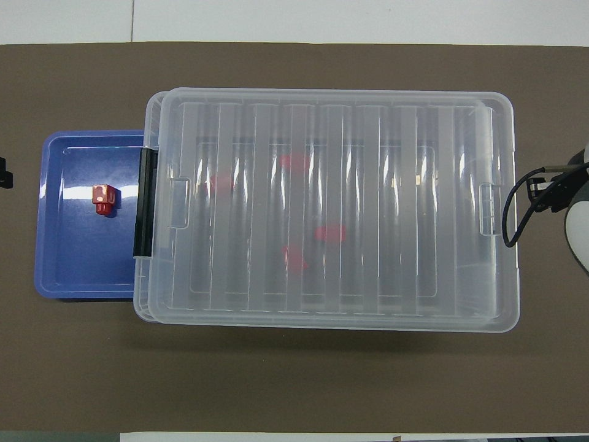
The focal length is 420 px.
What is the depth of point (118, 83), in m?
0.886
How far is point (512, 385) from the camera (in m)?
0.817
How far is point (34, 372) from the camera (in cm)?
81.5
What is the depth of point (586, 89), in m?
0.886
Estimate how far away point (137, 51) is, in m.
0.892
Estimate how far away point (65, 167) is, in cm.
86.7
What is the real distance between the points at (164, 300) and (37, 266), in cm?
33.5
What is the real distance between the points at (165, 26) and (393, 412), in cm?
93.0
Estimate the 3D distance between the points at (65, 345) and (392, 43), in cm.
90.8
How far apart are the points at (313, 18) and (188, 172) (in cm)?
46.9
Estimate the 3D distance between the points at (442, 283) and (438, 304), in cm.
3.4
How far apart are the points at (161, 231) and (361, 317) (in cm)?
35.1
